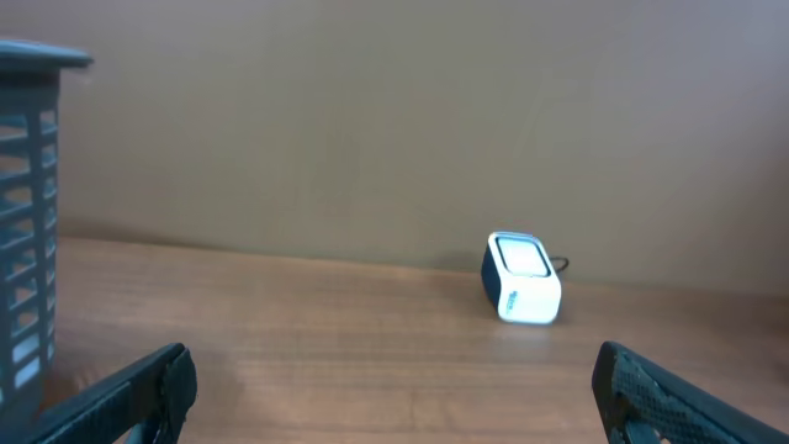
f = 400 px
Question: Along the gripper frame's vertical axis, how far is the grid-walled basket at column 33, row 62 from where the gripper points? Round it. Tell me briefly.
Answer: Just 2 inches up.

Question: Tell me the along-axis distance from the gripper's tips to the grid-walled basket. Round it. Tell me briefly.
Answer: Approximately 7 inches.

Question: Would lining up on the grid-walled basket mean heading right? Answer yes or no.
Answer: No

